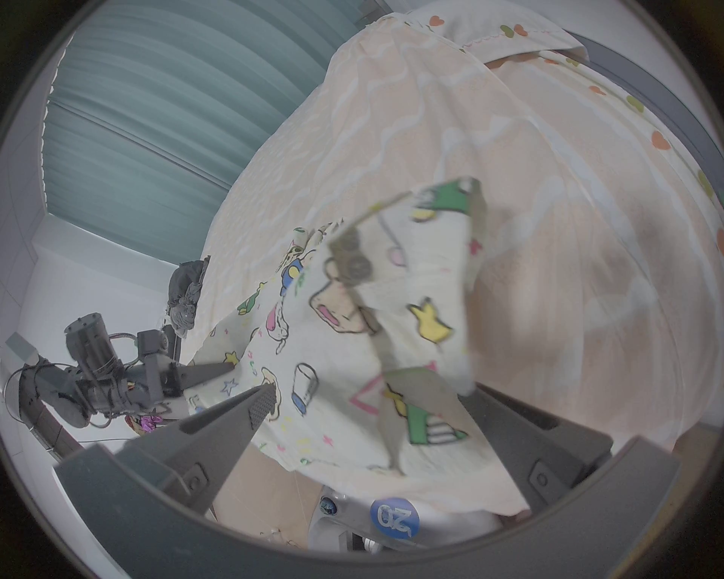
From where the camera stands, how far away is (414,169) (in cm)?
14.8

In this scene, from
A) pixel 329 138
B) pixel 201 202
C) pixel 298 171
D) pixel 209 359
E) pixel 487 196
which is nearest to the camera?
pixel 487 196

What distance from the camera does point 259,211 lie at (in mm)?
442

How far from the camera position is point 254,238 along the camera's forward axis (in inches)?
15.59

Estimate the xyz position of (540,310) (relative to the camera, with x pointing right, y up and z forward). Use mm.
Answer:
(92, -10, 78)

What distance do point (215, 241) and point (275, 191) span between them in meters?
0.752

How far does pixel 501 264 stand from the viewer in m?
0.099

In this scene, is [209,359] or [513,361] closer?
[513,361]

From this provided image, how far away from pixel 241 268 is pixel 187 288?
762mm

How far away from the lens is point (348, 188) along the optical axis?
0.209m

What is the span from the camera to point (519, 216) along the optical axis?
0.091 metres

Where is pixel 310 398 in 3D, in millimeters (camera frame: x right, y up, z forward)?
(-31, -66, 108)

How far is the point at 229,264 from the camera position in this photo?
50.2cm

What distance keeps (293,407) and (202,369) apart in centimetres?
15.6

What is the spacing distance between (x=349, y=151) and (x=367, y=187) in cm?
7.9

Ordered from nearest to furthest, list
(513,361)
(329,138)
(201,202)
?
(513,361) < (329,138) < (201,202)

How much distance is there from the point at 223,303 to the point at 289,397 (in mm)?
441

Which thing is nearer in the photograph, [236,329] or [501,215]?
[501,215]

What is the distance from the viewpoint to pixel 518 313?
0.088 m

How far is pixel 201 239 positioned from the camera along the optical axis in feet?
5.984

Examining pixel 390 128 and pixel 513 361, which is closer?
pixel 513 361

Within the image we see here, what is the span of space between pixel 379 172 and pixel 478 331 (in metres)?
0.170

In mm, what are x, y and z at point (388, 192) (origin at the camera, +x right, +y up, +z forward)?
(25, 89, 167)
